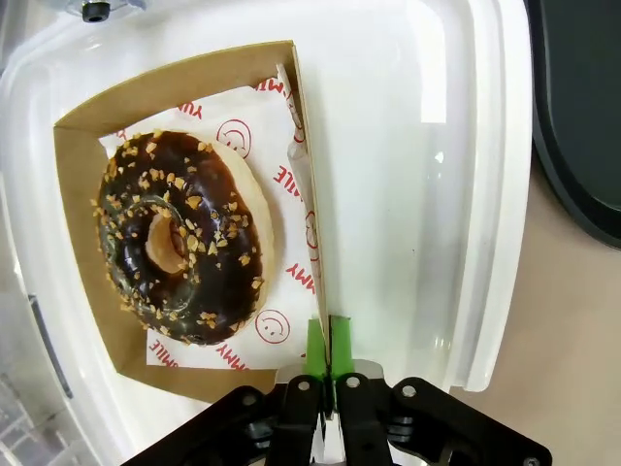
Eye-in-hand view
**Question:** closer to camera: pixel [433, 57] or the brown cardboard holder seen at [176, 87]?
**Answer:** pixel [433, 57]

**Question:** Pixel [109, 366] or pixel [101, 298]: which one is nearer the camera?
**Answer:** pixel [101, 298]

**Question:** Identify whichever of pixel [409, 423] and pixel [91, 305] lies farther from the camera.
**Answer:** pixel [91, 305]

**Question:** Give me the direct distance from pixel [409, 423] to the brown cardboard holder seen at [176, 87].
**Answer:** ~147 mm

